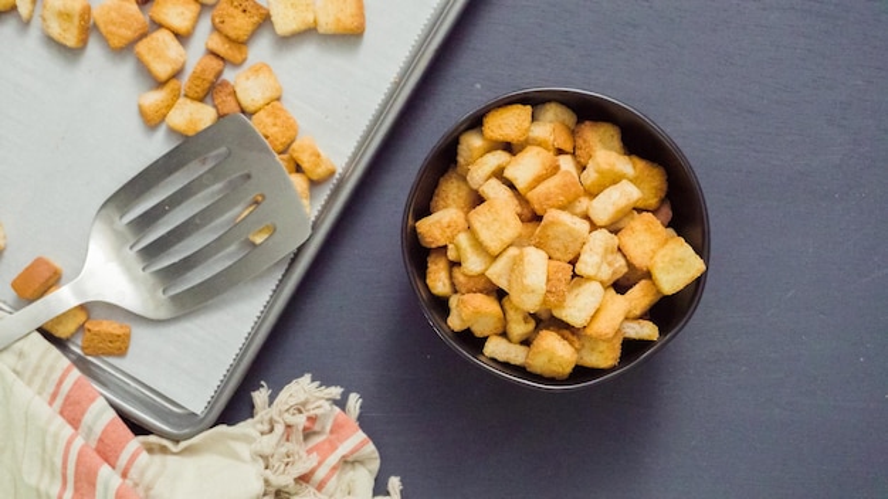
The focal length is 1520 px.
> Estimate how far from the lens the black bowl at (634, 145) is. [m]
Around 0.732 m
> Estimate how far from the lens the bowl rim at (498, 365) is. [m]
Around 0.725 m
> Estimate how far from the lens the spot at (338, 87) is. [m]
Around 0.749 m
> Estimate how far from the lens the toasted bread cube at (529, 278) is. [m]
Around 0.687 m
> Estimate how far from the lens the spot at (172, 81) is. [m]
Around 0.745 m
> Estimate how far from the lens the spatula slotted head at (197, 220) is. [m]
Around 0.736 m
